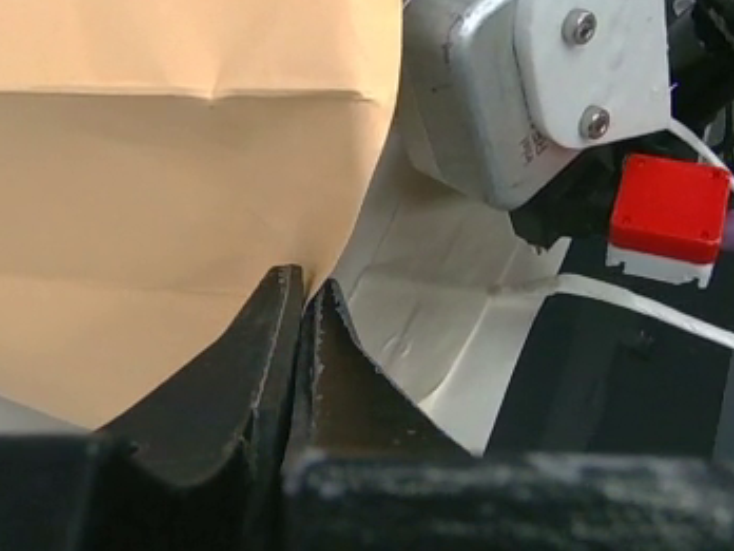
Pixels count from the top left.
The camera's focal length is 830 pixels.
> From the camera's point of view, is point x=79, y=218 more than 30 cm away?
No.
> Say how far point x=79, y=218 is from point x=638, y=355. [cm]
35.9 cm.
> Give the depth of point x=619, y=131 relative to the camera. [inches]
5.6 in.
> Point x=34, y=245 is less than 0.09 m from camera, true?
No.
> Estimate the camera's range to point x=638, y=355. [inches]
17.9 in.
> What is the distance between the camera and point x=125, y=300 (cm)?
17.7 cm.
